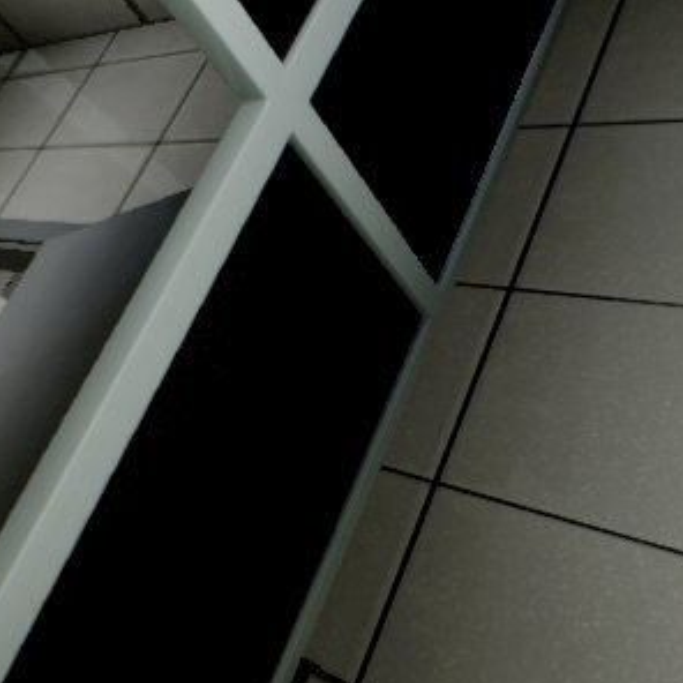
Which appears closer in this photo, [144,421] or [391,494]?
[144,421]

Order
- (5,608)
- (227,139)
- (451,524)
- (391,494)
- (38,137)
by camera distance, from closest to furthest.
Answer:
(5,608)
(227,139)
(451,524)
(391,494)
(38,137)

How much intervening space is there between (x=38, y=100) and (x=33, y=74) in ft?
0.94

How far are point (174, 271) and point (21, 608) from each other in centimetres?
52

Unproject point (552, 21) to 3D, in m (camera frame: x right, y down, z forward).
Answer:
(0.58, -0.87, 2.04)

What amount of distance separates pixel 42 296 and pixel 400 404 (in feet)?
4.08

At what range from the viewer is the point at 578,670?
4.08 feet

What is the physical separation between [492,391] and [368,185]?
1.68 ft

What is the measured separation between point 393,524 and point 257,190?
758 mm

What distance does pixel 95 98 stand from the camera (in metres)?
3.32

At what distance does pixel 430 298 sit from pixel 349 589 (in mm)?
671

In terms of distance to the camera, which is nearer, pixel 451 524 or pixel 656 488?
pixel 656 488

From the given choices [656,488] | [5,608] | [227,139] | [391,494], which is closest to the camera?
[5,608]

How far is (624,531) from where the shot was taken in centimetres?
132

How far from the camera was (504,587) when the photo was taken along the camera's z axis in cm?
137

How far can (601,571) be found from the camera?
1307 mm

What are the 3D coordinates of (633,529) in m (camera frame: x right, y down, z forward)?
(0.52, 0.34, 1.32)

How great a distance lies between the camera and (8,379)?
2.06 m

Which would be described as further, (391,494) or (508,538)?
(391,494)

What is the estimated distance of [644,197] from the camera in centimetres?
166

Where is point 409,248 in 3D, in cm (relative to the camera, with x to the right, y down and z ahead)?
(15, -20, 161)

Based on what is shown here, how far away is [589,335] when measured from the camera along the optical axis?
155 centimetres

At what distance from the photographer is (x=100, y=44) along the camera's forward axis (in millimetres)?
3592
